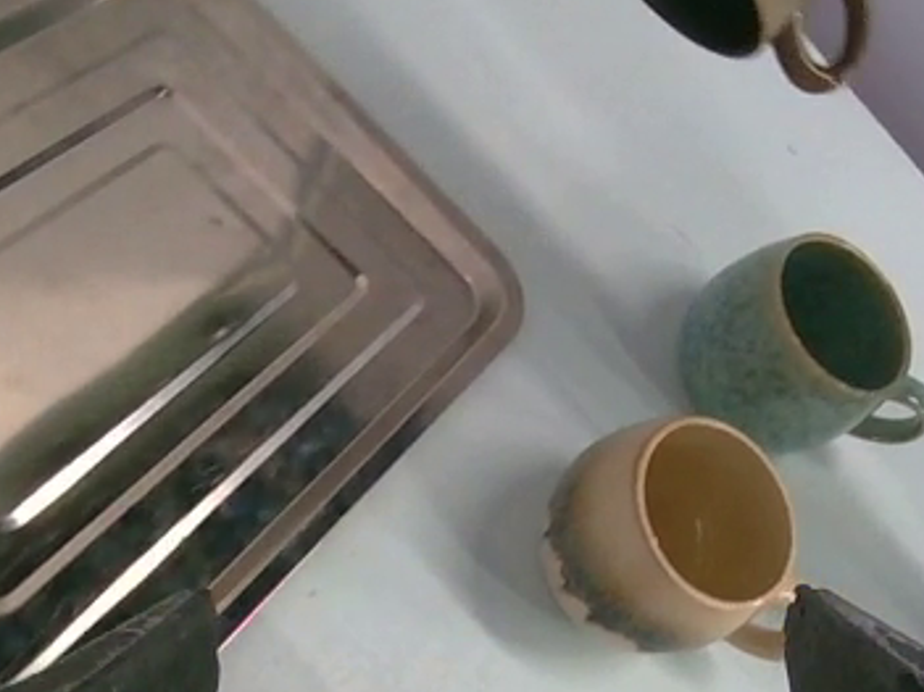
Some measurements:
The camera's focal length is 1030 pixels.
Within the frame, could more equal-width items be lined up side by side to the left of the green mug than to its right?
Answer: yes
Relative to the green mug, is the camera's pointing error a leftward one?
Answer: yes
